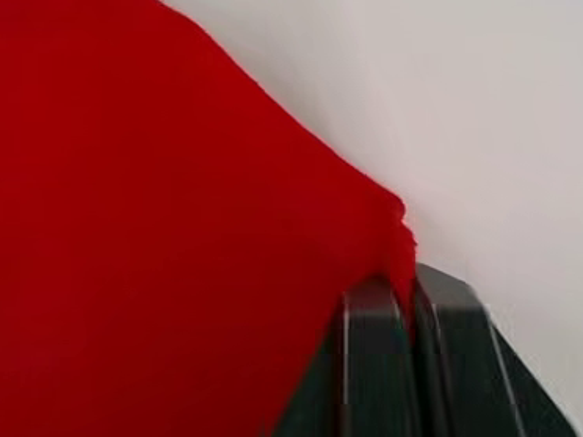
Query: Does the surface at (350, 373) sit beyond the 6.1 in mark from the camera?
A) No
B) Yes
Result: A
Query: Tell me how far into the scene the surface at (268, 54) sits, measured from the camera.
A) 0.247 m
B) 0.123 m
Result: B
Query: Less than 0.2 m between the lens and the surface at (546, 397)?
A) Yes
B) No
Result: A
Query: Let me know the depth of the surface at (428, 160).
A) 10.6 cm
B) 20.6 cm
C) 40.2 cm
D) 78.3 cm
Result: A
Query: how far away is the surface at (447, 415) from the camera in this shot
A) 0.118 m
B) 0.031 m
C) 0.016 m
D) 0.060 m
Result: D
